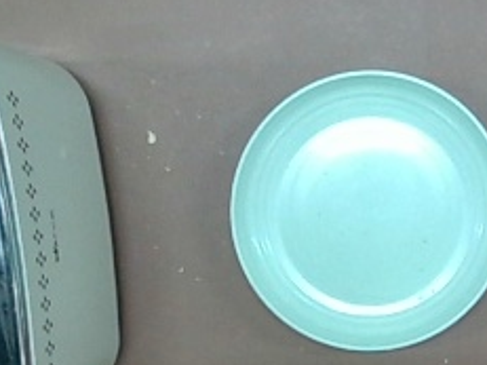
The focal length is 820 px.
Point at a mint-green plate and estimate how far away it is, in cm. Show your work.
Position in the image: (369, 190)
Endpoints: (371, 72), (371, 349)
Apparent span = 349 - 72 = 277 px
Physical span ≈ 19.8 cm
Depth = focal length · physical span / apparent span = 820 · 19.8 / 277 = 58.6 cm
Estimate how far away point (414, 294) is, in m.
0.60
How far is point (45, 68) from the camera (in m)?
0.54
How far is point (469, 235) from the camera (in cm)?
59.1
